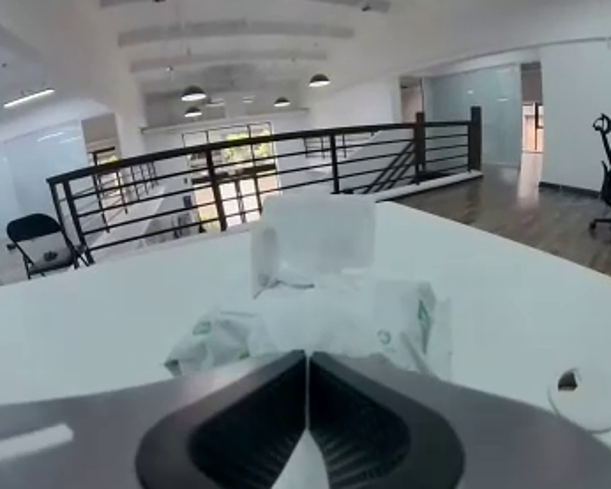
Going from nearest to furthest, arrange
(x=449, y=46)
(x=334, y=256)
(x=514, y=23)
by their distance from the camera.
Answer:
(x=334, y=256) < (x=514, y=23) < (x=449, y=46)

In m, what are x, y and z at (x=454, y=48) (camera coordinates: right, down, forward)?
(2.535, -3.292, 3.456)

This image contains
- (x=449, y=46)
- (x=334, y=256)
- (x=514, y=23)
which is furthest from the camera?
(x=449, y=46)

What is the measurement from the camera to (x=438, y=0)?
10.718 ft

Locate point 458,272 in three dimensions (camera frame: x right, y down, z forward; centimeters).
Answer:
(18.4, 3.6, 29.6)

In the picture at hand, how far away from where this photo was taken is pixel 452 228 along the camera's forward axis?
41.9 centimetres

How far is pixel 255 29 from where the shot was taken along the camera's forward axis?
4391mm

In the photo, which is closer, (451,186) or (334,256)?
(334,256)

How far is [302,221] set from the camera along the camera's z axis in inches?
7.65

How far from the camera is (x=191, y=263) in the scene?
42.4 cm

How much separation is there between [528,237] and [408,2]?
16.193ft

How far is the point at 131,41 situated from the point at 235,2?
85.10 inches

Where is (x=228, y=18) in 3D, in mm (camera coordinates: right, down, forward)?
(-1541, -4378, 4071)

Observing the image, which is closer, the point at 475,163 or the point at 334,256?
the point at 334,256

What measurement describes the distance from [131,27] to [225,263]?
5.89 m

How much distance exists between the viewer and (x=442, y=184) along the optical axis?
11.777 feet

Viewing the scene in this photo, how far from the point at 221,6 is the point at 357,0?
2.52 meters

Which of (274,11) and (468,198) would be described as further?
(274,11)

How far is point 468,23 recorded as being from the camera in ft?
10.07

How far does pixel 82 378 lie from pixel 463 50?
5381mm

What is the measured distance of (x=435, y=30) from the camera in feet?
11.77

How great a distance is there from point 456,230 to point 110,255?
310.7cm

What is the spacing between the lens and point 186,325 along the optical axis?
26.9 cm
